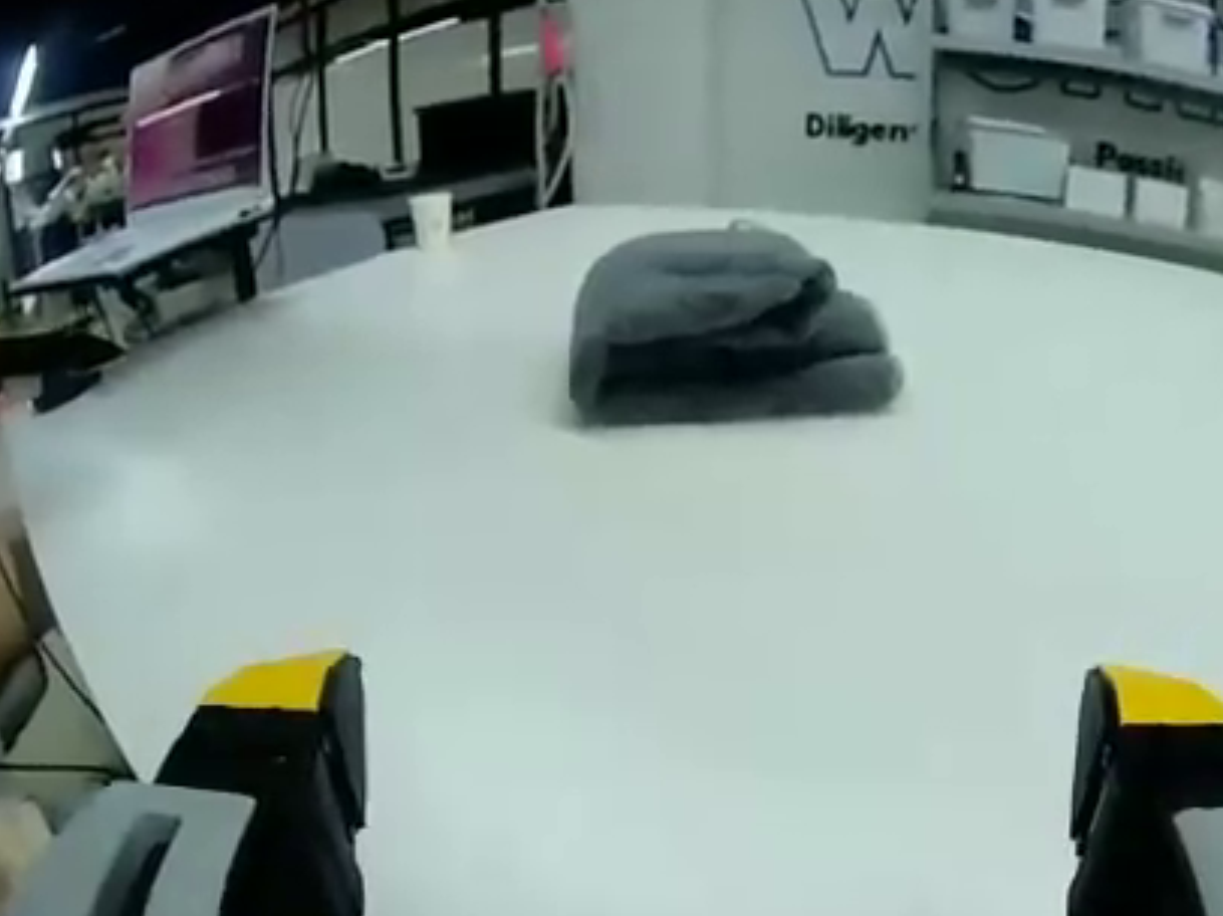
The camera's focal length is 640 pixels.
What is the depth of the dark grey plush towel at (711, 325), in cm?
39.0
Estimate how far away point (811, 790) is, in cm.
15.2
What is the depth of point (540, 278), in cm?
73.4
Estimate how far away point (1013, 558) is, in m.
0.245
